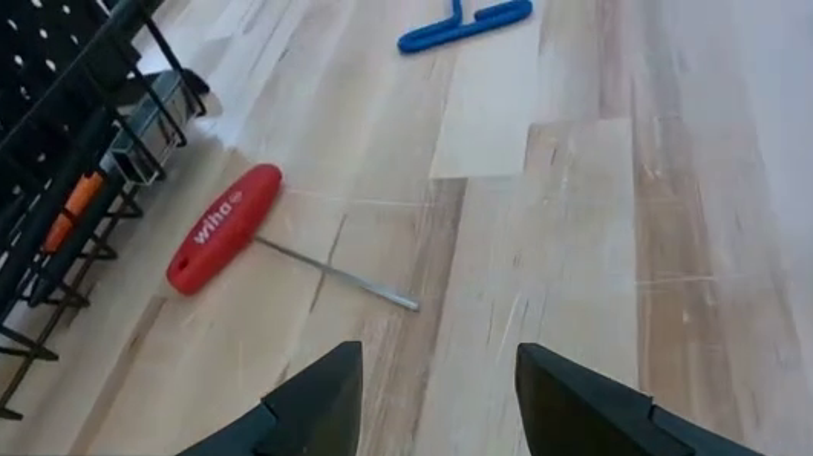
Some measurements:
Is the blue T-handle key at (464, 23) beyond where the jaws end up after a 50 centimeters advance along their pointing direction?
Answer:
No.
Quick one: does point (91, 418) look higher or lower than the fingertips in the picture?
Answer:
Lower.
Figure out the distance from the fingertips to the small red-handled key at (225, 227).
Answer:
162 millimeters.
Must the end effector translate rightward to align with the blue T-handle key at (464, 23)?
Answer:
Yes.
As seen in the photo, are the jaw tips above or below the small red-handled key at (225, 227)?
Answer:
Below.
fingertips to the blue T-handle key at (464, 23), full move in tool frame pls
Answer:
31 millimeters to the right, 99 millimeters up, 231 millimeters forward.
